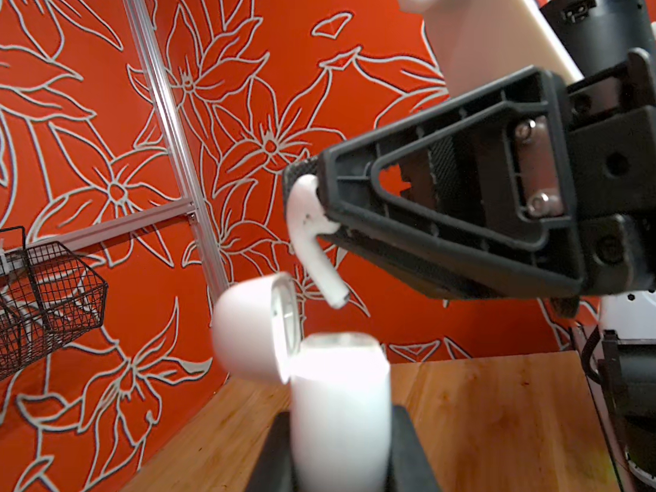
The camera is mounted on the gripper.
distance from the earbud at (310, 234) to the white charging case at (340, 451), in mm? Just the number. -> 47
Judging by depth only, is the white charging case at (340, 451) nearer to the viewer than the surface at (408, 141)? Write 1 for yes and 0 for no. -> 1
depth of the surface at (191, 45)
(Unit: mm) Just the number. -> 866
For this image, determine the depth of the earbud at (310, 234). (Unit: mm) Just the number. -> 104
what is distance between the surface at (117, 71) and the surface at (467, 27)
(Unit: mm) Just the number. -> 885
